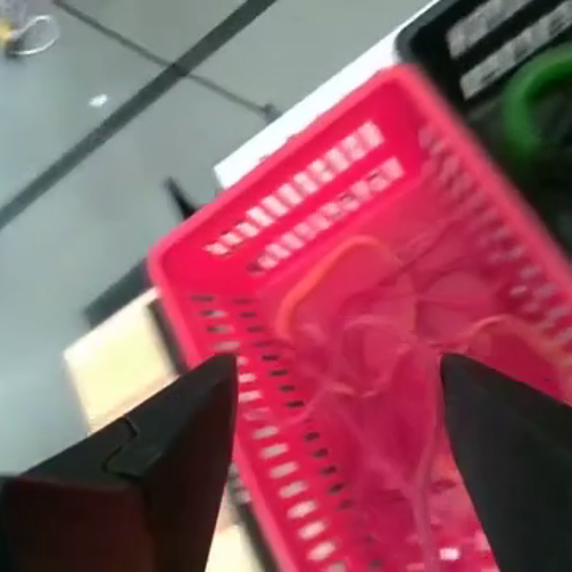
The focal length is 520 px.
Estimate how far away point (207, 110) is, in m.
1.490
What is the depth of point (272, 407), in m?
0.193
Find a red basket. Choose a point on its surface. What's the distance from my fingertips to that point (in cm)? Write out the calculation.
Where the fingertips would meet: at (342, 380), depth ≈ 11.0 cm
Red basket: at (420, 382), depth ≈ 19.9 cm
Forward = object depth - fingertip depth = 19.9 - 11.0 = 8.9 cm
Right of the fingertips ≈ 3.8 cm
Down from the fingertips ≈ 1.6 cm
Straight-line distance = √(forward² + right² + down²) = √(8.9² + 3.8² + 1.6²) = 9.8 cm
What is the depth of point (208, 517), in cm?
8.6
